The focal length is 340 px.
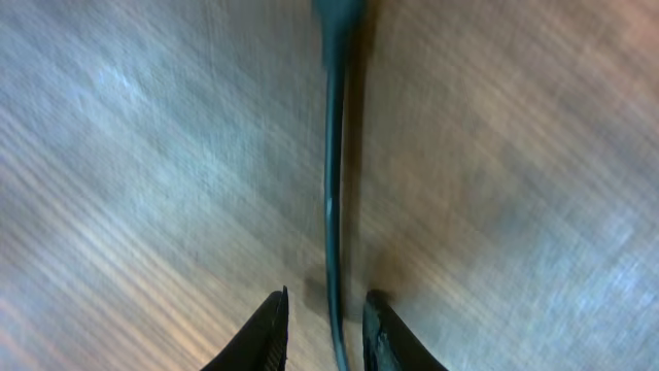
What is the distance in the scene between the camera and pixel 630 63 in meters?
0.06

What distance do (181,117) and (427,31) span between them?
6.7 centimetres

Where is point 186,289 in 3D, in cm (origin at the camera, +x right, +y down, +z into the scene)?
(-4.8, 3.6, 11.5)

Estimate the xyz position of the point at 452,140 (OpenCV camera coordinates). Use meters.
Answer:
(0.028, -0.010, 0.074)

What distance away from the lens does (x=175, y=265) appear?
113mm

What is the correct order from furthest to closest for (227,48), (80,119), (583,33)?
(80,119), (227,48), (583,33)

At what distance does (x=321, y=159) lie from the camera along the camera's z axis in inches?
3.34

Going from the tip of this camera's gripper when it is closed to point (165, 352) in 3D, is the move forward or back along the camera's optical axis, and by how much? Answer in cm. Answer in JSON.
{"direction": "forward", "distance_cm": 3.6}

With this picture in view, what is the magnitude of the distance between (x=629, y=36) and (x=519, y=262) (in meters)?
0.05

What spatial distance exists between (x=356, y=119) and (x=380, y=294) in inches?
1.92

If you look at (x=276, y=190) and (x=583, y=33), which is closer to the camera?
(x=583, y=33)

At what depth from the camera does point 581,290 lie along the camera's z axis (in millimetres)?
77

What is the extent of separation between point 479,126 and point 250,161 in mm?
57

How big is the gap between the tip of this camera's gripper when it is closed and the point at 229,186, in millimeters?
44

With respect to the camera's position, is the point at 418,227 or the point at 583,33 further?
the point at 418,227

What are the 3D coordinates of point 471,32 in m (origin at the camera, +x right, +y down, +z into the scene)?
(0.029, -0.031, 0.067)

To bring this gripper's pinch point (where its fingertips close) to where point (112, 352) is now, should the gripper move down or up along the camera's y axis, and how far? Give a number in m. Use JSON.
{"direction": "down", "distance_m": 0.037}

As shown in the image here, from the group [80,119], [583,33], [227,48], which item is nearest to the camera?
[583,33]

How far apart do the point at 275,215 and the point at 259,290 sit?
0.091 ft

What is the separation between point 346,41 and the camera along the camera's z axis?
7.3 centimetres

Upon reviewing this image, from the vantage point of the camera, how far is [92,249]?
123mm

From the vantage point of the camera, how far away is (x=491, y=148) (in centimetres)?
7.3

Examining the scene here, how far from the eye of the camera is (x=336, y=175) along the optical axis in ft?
0.27

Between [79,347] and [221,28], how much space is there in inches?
6.12

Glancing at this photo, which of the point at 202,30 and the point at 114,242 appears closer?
the point at 202,30

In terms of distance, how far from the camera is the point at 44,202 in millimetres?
122

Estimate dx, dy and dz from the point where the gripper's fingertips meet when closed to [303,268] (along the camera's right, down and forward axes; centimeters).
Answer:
(-0.7, -1.0, 0.3)
